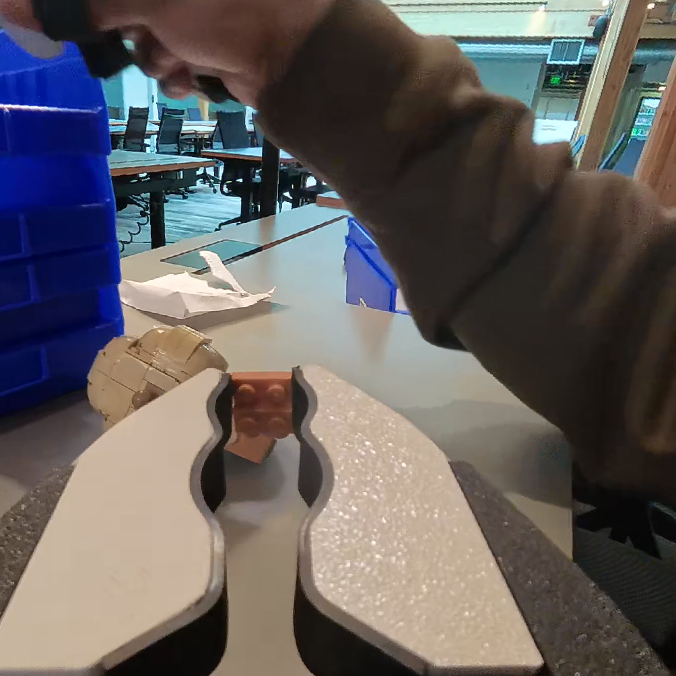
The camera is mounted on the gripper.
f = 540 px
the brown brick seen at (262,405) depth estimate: 13.8 cm.
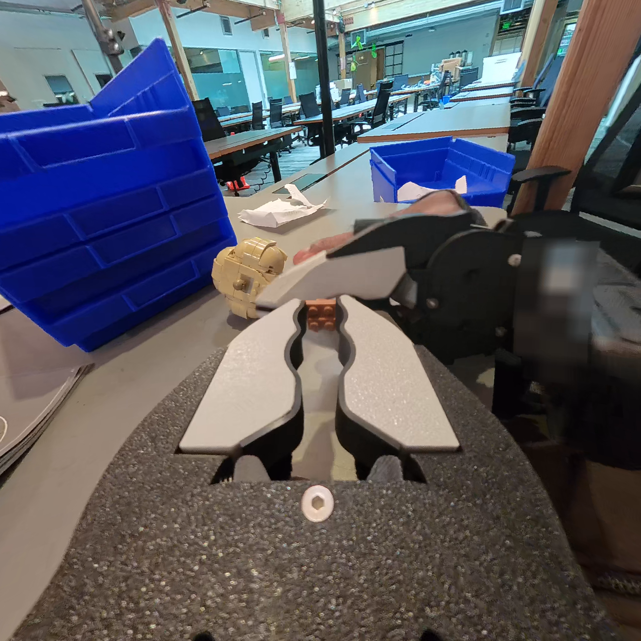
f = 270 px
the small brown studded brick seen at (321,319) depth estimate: 14.0 cm.
